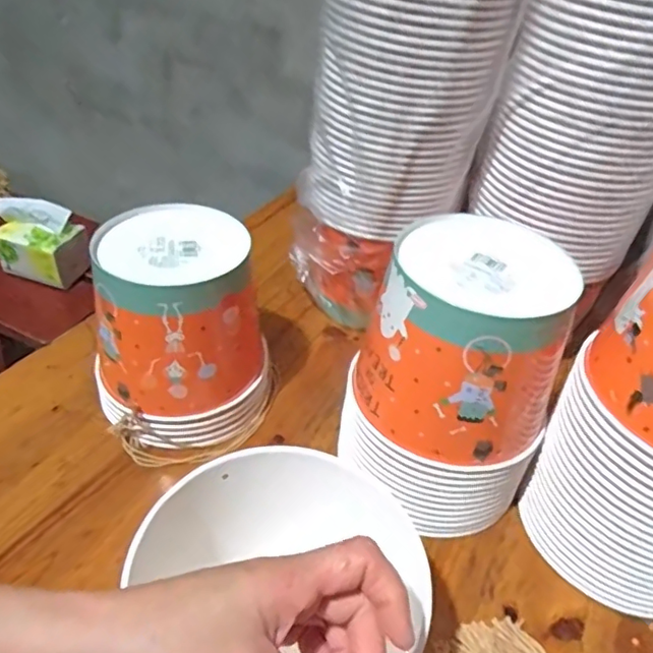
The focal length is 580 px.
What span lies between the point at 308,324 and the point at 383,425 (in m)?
0.27

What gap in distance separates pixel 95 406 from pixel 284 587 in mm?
376

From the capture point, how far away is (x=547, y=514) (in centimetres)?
48.1

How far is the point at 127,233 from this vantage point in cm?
50.2

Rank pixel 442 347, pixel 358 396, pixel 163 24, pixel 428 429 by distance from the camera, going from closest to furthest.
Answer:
1. pixel 442 347
2. pixel 428 429
3. pixel 358 396
4. pixel 163 24

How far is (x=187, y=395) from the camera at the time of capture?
49.9 cm

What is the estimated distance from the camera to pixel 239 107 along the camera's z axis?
1.08 meters

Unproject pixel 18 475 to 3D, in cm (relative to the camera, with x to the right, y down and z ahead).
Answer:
(-26.6, 12.9, 49.9)

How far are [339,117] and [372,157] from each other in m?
0.05

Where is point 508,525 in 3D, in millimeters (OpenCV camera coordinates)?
(158, 173, 502)

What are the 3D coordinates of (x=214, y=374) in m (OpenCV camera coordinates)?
(-0.098, 0.042, 0.503)

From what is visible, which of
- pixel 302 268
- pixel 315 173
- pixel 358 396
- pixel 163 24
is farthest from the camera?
pixel 163 24

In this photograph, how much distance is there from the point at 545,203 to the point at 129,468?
1.478 feet

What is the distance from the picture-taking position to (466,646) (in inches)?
15.86

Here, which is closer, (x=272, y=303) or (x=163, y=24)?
(x=272, y=303)

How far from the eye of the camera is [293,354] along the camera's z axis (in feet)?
2.14

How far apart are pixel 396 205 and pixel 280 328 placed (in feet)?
0.67

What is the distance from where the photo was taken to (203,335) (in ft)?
1.56

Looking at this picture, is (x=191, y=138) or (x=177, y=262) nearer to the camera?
(x=177, y=262)

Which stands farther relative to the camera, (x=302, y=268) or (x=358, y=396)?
(x=302, y=268)

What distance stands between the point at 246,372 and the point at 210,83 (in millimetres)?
746

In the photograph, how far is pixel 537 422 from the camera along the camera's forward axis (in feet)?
1.47

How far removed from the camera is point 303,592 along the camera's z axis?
24.8 cm
